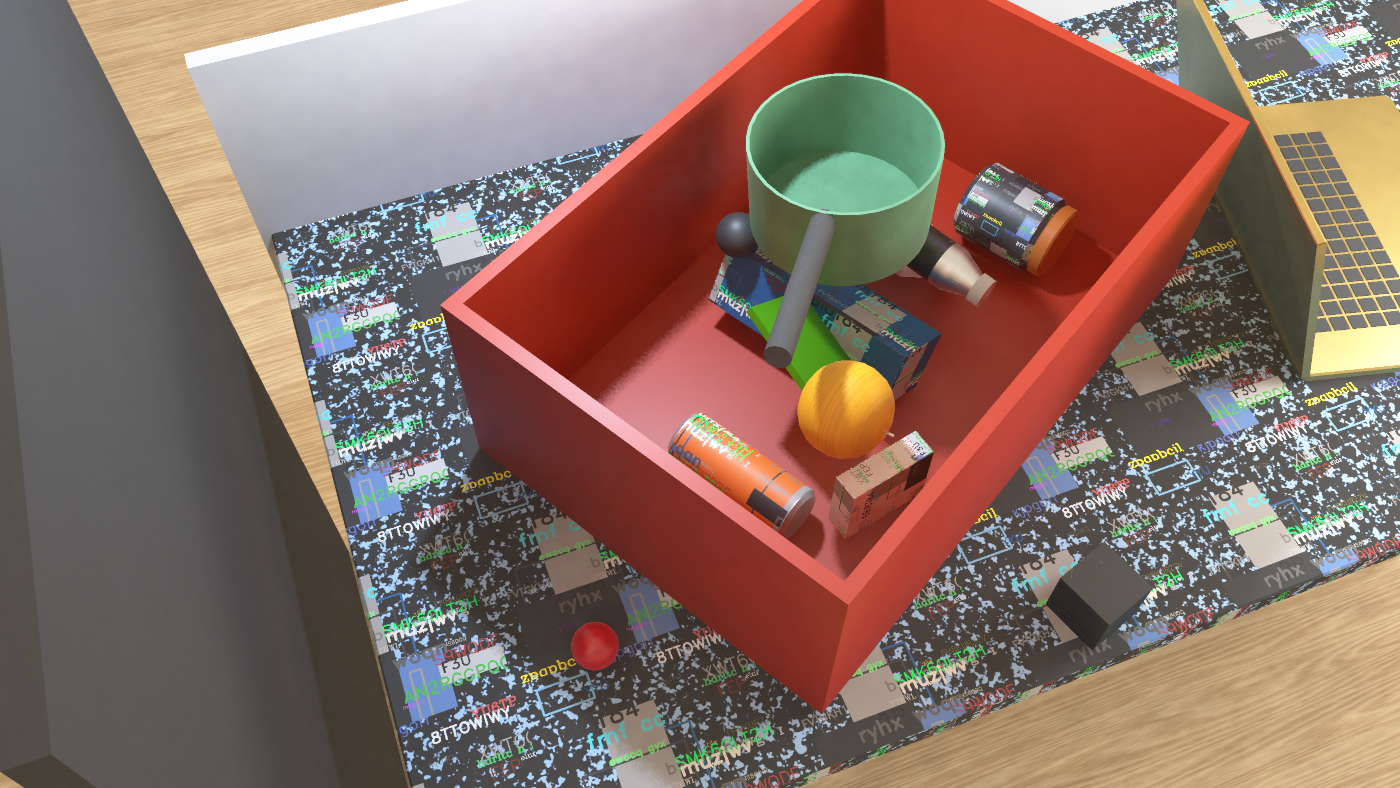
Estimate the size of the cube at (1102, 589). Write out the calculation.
Real size: about 7.3 cm
Edges: (1067, 625), (1128, 564)
Apparent size = sqrt((1128 - 1067)^2 + (625 - 564)^2) = 86 px
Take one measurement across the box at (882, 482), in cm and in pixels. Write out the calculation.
Real size: about 10.7 cm
Edges: (829, 514), (933, 452)
Apparent size = sqrt((933 - 829)^2 + (514 - 452)^2) = 121 px
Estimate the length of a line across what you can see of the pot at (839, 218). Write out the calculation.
Real size: about 15.8 cm
Edges: (750, 223), (931, 214)
Apparent size = sqrt((931 - 750)^2 + (223 - 214)^2) = 181 px
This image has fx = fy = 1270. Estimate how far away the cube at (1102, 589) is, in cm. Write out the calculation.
Depth = focal length * real size / apparent size = 1270 * 7.3 / 86 = 107.8 cm
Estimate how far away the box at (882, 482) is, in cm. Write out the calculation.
Depth = focal length * real size / apparent size = 1270 * 10.7 / 121 = 112.3 cm
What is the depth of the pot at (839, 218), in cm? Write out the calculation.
Depth = focal length * real size / apparent size = 1270 * 15.8 / 181 = 110.9 cm
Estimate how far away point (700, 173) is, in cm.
120.9
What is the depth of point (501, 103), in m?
1.304
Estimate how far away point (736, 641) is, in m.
1.070
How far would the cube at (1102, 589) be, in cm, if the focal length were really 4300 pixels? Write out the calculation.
Depth = focal length * real size / apparent size = 4300 * 7.3 / 86 = 365.0 cm
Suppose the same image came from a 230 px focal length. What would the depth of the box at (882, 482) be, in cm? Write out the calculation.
Depth = focal length * real size / apparent size = 230 * 10.7 / 121 = 20.3 cm
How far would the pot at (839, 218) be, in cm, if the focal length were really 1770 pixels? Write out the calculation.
Depth = focal length * real size / apparent size = 1770 * 15.8 / 181 = 154.5 cm
